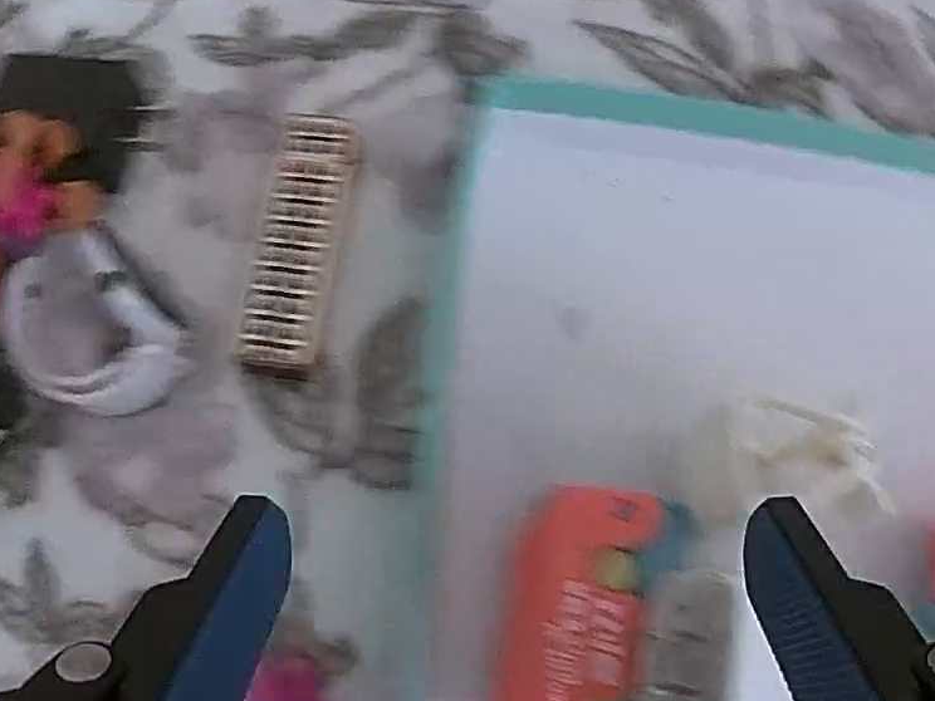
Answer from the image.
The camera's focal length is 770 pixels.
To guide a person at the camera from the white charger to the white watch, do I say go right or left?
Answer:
Left.
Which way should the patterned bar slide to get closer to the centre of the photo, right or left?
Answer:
Right.
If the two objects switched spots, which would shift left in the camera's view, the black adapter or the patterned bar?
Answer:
The patterned bar.
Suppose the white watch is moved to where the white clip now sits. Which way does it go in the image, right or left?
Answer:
Right.
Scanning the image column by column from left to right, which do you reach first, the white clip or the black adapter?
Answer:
The black adapter.
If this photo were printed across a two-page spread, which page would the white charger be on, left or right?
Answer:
Right.
